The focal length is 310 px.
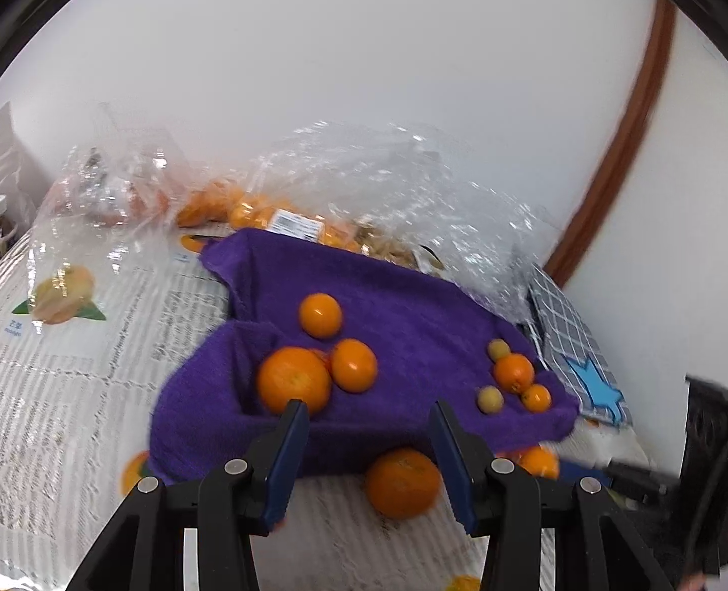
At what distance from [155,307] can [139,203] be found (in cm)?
10.2

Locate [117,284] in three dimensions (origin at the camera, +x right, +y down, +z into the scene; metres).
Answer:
(-0.197, -0.015, 0.190)

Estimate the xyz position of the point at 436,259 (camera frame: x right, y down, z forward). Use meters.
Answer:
(0.094, -0.048, 0.399)

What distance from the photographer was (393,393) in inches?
8.77

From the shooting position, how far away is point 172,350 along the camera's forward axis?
0.172m

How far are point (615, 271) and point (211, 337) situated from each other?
0.799m

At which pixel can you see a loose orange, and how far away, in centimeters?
(403, 482), 13.5 centimeters

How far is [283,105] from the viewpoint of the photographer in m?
0.363

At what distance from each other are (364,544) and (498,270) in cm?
39.4

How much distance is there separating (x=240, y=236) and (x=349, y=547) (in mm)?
246

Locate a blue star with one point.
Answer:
[598,386]

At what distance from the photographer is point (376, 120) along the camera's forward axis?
0.416 metres

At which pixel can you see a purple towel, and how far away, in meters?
(416, 306), 0.358 meters

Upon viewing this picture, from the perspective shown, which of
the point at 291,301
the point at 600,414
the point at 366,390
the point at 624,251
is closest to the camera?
the point at 366,390

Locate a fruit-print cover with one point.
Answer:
[63,291]

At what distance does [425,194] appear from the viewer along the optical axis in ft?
1.380

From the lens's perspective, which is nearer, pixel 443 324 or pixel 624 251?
pixel 443 324

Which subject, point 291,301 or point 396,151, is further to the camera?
point 396,151

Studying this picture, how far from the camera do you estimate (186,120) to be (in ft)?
1.066

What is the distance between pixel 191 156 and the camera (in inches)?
14.02

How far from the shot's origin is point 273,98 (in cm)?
35.2
